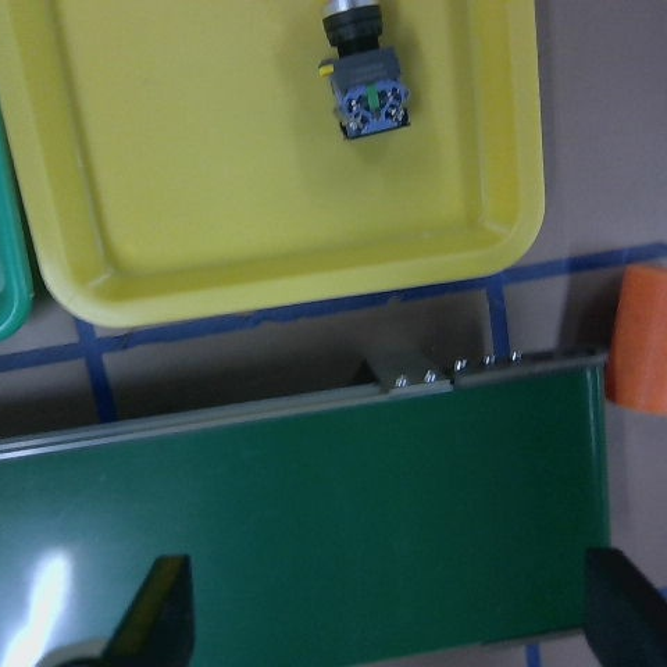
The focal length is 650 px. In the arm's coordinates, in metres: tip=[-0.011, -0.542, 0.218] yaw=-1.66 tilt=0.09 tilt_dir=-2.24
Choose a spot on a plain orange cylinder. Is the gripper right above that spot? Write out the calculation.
Plain orange cylinder: at (662, 309)
Where the gripper would land: (335, 399)
Gap right in the image ≈ 0.178 m
Gap up in the image ≈ 0.037 m
Image right, in the arm's axes = (cos(yaw), sin(yaw)) = (cos(-1.66), sin(-1.66)) = (-0.089, -0.996)
Image up, in the arm's axes = (-sin(yaw), cos(yaw)) = (0.996, -0.089)
Move = gap right × image right + gap up × image up = 0.178 × (-0.089, -0.996) + 0.037 × (0.996, -0.089) = (0.021, -0.181) m
Goal = tip + move = (-0.011, -0.542) + (0.021, -0.181) = (0.010, -0.723) m
Distance to move = √(0.021² + (-0.181)²) = 0.182 m
Lined up (within 0.02 m)? 0.182 ≥ 0.02, so no
